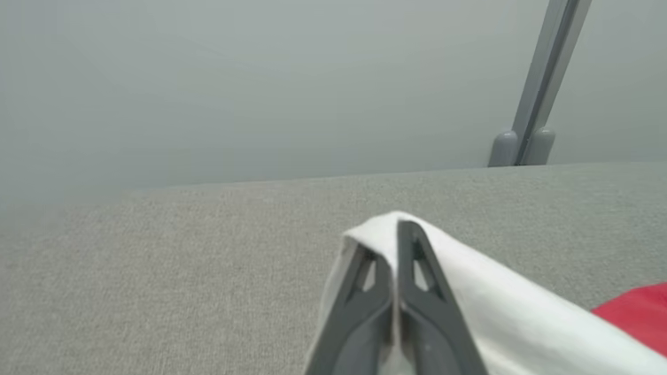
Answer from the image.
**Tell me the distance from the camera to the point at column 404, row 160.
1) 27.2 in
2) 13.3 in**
1

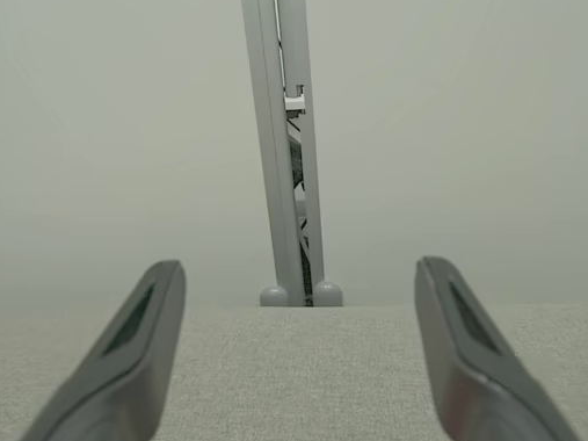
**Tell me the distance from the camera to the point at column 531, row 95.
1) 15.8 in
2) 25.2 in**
2

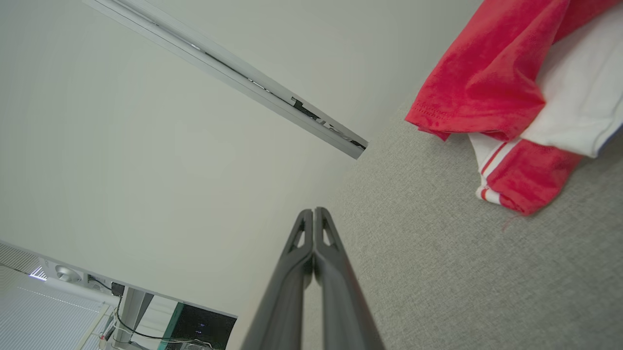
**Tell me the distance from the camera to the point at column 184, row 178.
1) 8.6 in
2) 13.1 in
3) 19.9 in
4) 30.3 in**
4

